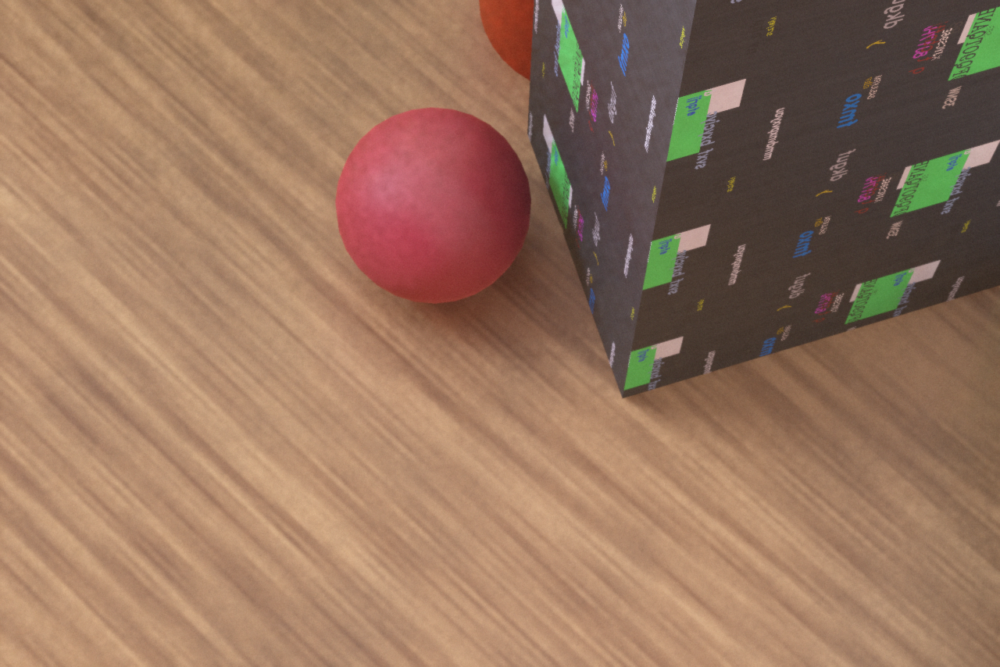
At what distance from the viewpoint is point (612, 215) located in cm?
41.8

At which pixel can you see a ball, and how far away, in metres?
(433, 205), 0.440 metres

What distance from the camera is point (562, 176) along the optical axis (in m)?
0.458

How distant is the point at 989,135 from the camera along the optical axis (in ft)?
1.291

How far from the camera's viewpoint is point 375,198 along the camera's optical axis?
0.443 meters

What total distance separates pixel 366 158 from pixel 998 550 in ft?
0.491

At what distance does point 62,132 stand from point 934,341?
0.191 m

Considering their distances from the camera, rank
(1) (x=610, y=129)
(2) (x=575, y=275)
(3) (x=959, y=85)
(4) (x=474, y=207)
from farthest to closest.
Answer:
(2) (x=575, y=275) → (4) (x=474, y=207) → (1) (x=610, y=129) → (3) (x=959, y=85)

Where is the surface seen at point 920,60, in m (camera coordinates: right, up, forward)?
(0.066, 0.043, 0.354)

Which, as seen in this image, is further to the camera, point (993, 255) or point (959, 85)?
point (993, 255)

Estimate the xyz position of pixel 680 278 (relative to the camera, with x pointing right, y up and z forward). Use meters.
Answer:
(0.033, 0.010, 0.411)

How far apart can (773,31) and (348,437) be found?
0.165 metres

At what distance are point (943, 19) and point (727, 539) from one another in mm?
146

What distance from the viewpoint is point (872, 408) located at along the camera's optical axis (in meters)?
0.466

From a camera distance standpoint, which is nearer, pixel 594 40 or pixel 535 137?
pixel 594 40

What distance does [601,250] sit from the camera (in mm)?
440

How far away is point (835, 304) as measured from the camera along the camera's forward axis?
45.2 cm

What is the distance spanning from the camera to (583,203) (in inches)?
17.47
